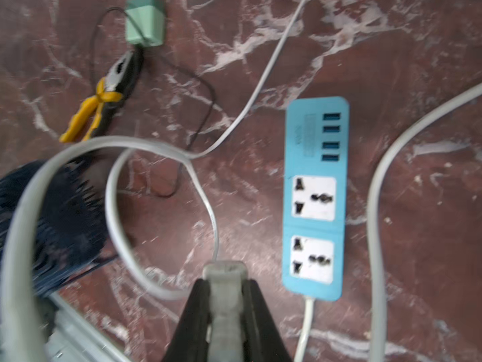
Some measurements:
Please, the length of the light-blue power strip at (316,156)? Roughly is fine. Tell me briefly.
The object referred to as the light-blue power strip at (316,156) is roughly 16 centimeters long.
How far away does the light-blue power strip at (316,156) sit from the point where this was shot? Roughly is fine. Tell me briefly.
From the lens, the light-blue power strip at (316,156) is about 19 centimeters away.
